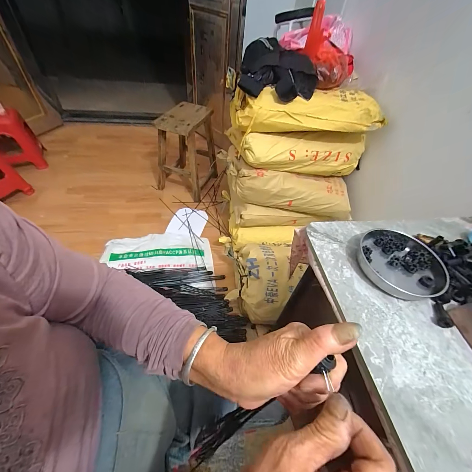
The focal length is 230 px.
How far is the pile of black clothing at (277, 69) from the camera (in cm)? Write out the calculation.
Endpoints: (238, 79), (317, 78)
True size ≈ 32.2 cm
Size in pixels = √((317 - 238)² + (79 - 78)²) = 79 px
Distance from the camera = focal length · true size / size in pixels = 230 · 32.2 / 79 = 93.7 cm
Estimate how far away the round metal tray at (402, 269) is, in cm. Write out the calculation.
Endpoints: (358, 244), (447, 289)
True size ≈ 17.6 cm
Size in pixels = √((447 - 358)² + (289 - 244)²) = 100 px
Distance from the camera = focal length · true size / size in pixels = 230 · 17.6 / 100 = 40.5 cm
